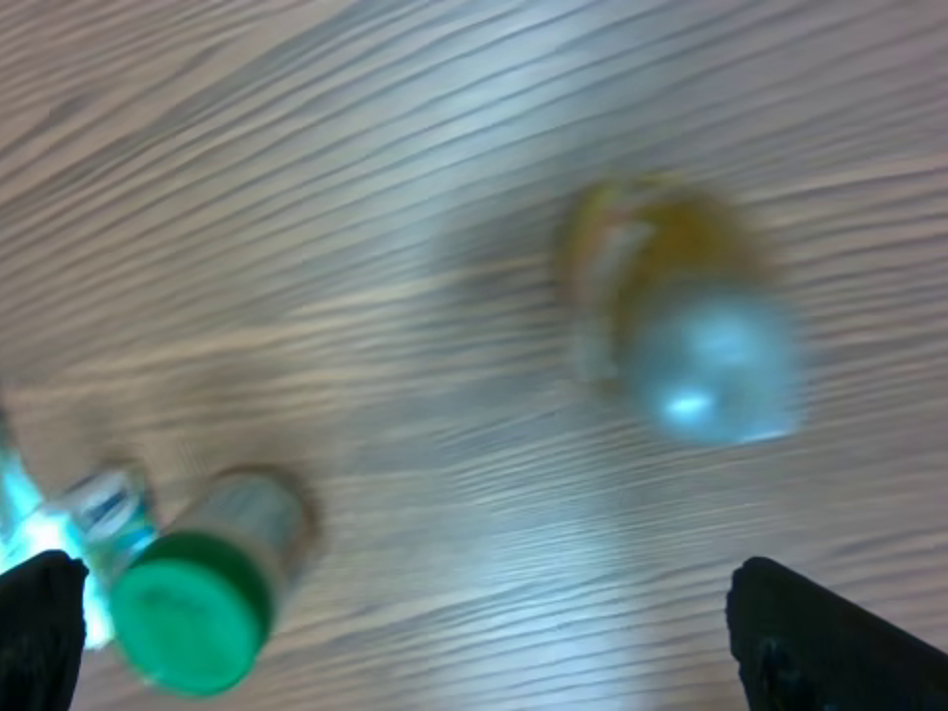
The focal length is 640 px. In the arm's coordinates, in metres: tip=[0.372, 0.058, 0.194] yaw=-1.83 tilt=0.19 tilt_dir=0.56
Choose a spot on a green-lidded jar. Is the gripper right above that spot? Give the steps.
Green-lidded jar: pixel (202, 589)
Where the gripper would land: (489, 301)
Gap right in the picture ≈ -0.104 m
Gap up in the picture ≈ -0.102 m
Picture right, in the arm's axes = (cos(yaw), sin(yaw)) = (cos(-1.83), sin(-1.83)) = (-0.256, -0.967)
Picture up, in the arm's axes = (-sin(yaw), cos(yaw)) = (0.967, -0.256)
Move = gap right × picture right + gap up × picture up = -0.104 × (-0.256, -0.967) + (-0.102) × (0.967, -0.256) = (-0.072, 0.127) m
Target = tip + move = (0.372, 0.058) + (-0.072, 0.127) = (0.300, 0.185) m
Distance to move = √((-0.072)² + 0.127²) = 0.146 m
Lined up (within 0.02 m)? 0.146 ≥ 0.02, so no
